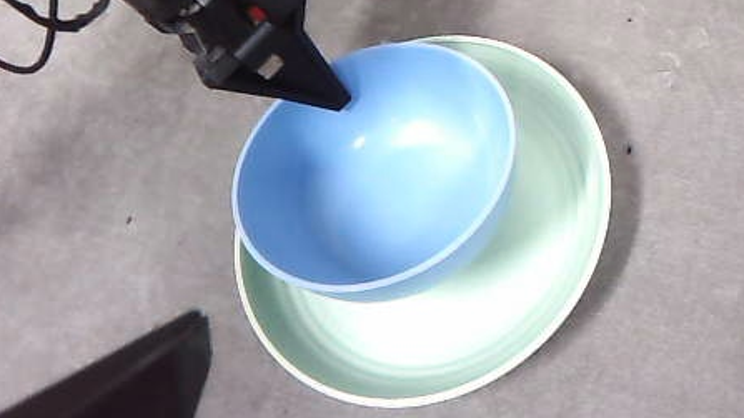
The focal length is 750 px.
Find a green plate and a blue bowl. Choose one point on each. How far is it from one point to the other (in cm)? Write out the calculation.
Green plate: pixel (428, 347), depth ≈ 36.8 cm
Blue bowl: pixel (365, 200), depth ≈ 39.8 cm
Difference in the image plane ≈ 7.9 cm
Depth difference = 39.8 − 36.8 = 3.0 cm
Straight-line distance = √(difference in the image plane² + depth difference²) = √(7.9² + 3.0²) = 8.5 cm
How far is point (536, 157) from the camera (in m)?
0.397
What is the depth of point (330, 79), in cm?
37.0
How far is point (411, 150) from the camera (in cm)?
40.4
